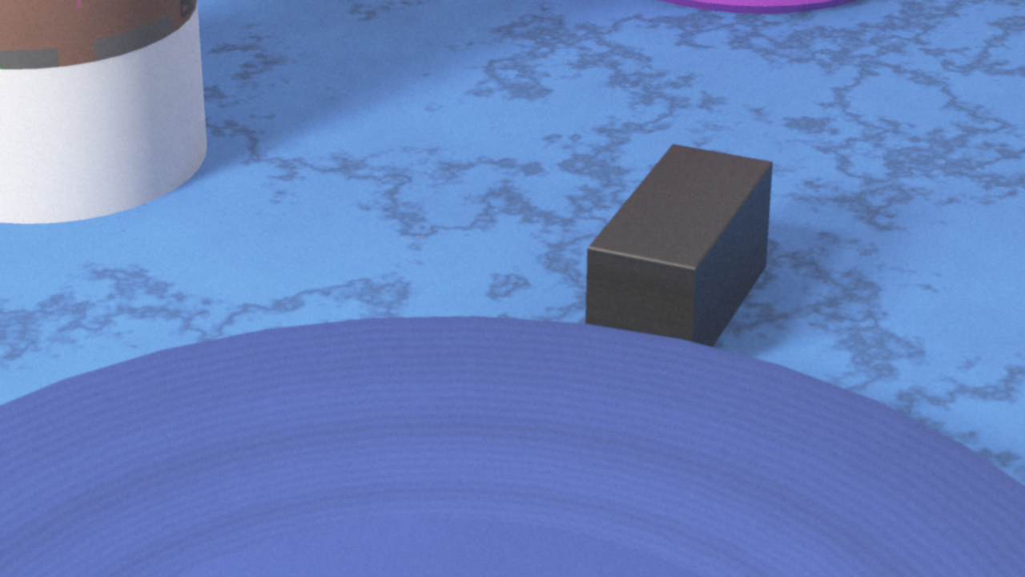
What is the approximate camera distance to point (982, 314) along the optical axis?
1.690ft

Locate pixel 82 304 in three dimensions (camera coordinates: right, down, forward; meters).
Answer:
(-0.096, 0.004, 0.517)

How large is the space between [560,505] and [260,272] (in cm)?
12.2

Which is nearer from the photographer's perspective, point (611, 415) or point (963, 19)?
point (611, 415)

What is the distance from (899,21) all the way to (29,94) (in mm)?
259

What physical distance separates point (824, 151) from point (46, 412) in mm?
229

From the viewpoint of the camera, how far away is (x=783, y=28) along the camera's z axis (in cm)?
65.8

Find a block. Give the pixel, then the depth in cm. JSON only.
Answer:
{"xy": [682, 247], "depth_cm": 48.4}

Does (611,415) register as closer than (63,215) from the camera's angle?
Yes

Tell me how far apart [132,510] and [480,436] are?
2.72 inches

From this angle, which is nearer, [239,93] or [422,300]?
[422,300]

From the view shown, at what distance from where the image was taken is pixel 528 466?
1.464 ft

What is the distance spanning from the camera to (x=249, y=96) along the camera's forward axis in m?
0.62

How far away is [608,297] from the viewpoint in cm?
48.7

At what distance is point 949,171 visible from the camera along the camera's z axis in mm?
578

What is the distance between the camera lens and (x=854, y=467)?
435 millimetres

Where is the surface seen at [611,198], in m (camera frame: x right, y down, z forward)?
(0.024, -0.022, 0.564)

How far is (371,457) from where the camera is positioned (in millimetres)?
448
